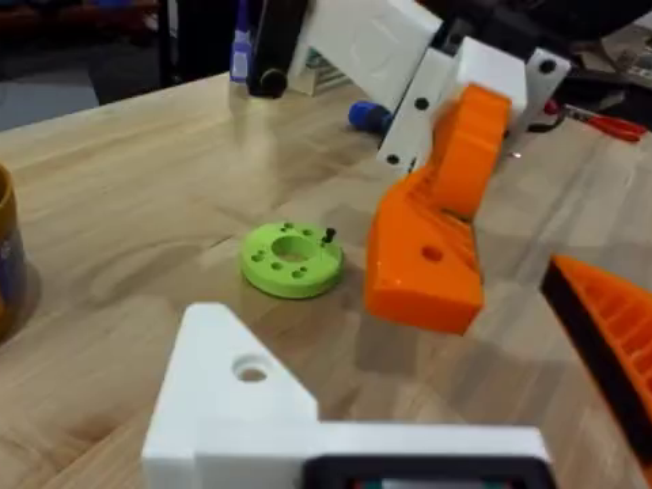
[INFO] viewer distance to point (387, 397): 14 inches.
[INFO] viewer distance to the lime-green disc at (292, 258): 17 inches.
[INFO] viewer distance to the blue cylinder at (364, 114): 27 inches.
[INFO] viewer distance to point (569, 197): 25 inches.
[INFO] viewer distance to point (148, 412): 12 inches.
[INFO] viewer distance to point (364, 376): 14 inches.
